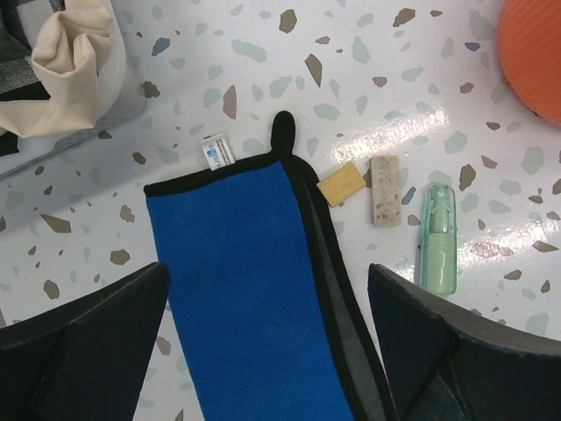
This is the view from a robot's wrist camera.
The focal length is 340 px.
Question: Distance between the small white label @ (x=214, y=151) and the tan eraser @ (x=343, y=184) please
In cm, please. A rough figure will do. Write numbers in words.
Answer: eleven centimetres

Question: Distance of the blue pouch @ (x=231, y=280) relative to the green marker @ (x=436, y=241), in cm? A rough figure will do. Write numbers in words.
Answer: sixteen centimetres

Question: What is the depth value of the green marker @ (x=436, y=241), in cm? A rough figure will do. Write numbers in words.
Answer: twenty-six centimetres

Question: Compared with the small white label @ (x=214, y=151), is pixel (x=63, y=127) closer to the camera?
Answer: yes

Question: Can you estimate how far the speckled eraser @ (x=385, y=189) is from pixel (x=181, y=79), in cm? A rough figure will do. Write numbers in words.
Answer: nineteen centimetres

